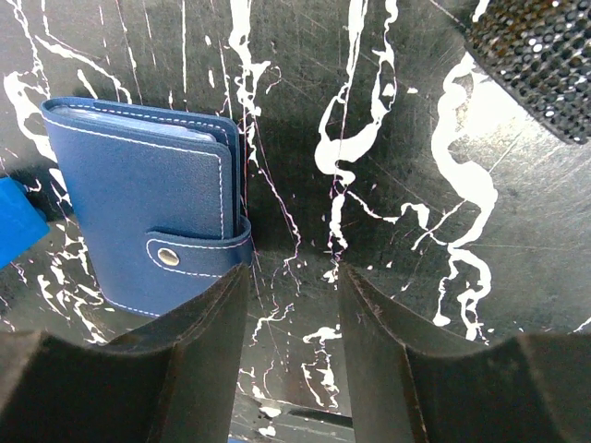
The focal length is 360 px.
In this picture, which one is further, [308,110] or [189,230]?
[189,230]

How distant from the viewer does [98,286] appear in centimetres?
21.2

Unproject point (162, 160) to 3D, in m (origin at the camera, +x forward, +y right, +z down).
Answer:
(0.127, -0.047, -0.023)

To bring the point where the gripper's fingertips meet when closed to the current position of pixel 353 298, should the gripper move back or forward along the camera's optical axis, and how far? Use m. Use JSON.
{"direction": "back", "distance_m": 0.039}

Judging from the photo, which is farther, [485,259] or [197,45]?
[485,259]

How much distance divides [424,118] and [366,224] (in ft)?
0.152

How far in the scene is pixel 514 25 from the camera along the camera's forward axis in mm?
76

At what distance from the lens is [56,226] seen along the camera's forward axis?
190mm

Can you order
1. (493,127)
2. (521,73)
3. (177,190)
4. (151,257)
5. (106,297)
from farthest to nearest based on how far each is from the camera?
(106,297)
(151,257)
(177,190)
(493,127)
(521,73)

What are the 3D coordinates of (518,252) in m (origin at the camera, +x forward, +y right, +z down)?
(0.136, 0.084, 0.010)

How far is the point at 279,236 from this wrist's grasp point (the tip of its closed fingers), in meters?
0.018

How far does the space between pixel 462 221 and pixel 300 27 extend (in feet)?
0.287

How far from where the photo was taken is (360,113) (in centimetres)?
12.0

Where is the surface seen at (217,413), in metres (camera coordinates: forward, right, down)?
(0.092, -0.020, 0.048)

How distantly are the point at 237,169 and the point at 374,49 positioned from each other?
63 mm

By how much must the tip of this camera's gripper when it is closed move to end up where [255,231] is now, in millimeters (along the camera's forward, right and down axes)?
(10, -16, -17)

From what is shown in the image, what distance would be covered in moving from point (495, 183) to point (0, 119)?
0.665 feet

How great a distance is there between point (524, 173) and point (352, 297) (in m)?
0.070

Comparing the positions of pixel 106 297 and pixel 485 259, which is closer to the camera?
pixel 485 259

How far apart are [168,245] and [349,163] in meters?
0.078

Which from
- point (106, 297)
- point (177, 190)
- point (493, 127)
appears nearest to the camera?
point (493, 127)

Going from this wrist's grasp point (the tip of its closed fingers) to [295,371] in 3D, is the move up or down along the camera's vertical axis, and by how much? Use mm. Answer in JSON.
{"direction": "down", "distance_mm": 67}

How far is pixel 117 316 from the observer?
0.739 ft

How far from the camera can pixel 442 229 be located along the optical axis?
0.137 metres

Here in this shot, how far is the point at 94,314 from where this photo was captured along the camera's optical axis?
23.1cm

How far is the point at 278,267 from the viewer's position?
16.9 cm

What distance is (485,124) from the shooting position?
0.370 ft
